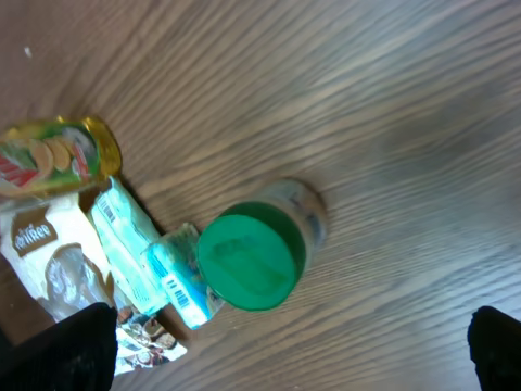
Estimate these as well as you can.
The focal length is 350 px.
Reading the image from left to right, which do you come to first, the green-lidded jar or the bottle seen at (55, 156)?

The bottle

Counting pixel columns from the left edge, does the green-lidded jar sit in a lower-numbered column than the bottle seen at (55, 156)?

No

